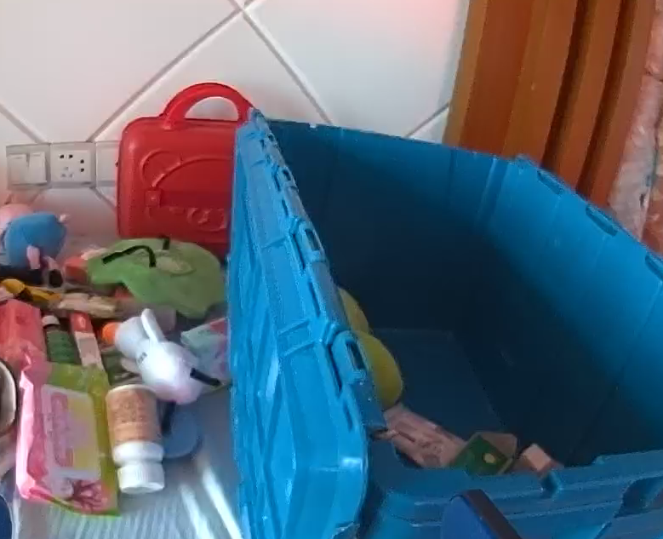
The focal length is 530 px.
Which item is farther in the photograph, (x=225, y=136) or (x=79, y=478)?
(x=225, y=136)

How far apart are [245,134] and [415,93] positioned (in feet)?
1.925

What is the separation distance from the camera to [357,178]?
700 mm

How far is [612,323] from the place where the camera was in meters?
0.508

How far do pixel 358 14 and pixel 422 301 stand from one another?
1.817ft

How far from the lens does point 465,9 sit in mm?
994

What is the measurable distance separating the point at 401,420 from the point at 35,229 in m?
0.615

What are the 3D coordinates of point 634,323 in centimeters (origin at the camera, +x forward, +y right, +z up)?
(47.8, 31.7, -4.3)

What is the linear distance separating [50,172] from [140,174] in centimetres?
21.7

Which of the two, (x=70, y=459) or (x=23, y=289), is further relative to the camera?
(x=23, y=289)

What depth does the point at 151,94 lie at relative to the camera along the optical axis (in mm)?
856

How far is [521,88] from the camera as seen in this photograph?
3.235 feet

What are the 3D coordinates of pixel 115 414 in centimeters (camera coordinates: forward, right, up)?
(45.8, -20.5, -13.7)

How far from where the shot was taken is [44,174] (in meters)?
0.831

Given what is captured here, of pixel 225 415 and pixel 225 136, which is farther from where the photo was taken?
pixel 225 136

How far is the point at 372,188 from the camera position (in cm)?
71.0

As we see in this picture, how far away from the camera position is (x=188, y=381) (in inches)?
20.13

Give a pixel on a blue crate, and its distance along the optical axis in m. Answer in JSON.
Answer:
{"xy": [537, 356], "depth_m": 0.621}
